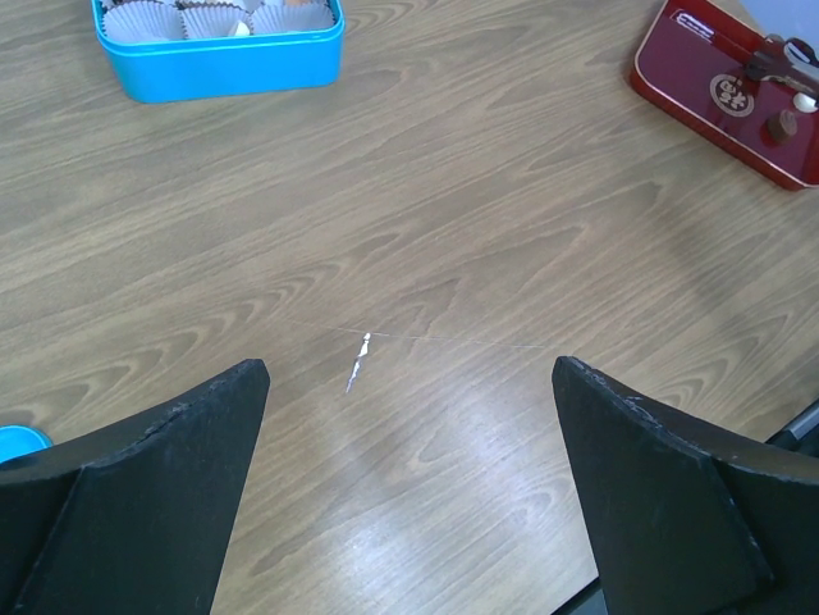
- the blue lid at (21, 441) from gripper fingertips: 12.2 inches
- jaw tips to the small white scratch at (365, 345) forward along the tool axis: 5.8 inches
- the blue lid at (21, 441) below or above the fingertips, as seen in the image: below
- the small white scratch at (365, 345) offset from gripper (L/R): 1.4 inches left
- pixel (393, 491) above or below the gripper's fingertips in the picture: below
